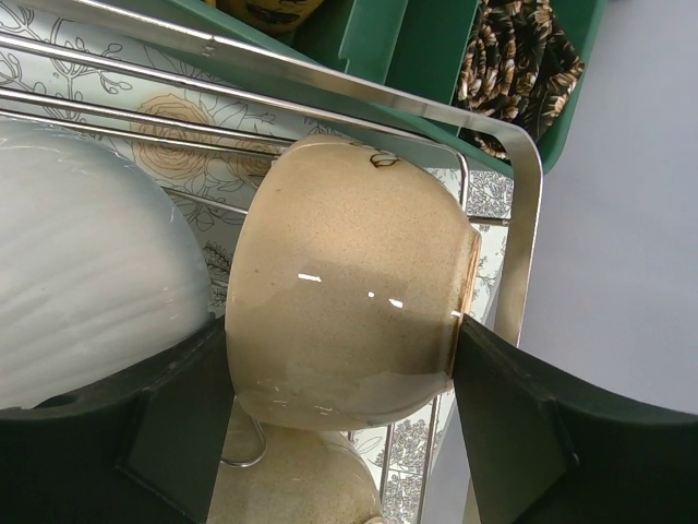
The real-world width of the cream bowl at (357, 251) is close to 0.07 metres.
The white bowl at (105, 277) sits 0.10 metres from the camera.
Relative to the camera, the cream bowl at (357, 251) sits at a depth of 0.12 metres.
